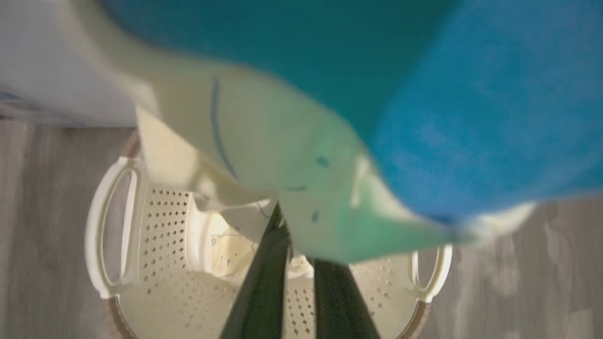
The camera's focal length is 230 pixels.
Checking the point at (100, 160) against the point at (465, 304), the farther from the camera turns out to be the point at (465, 304).
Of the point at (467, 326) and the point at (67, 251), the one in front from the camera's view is the point at (67, 251).
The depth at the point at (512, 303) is 416 millimeters.
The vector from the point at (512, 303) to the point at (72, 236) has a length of 756 millimeters.
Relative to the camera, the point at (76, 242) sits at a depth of 314 millimeters.
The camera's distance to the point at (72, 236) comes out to 315 millimeters.
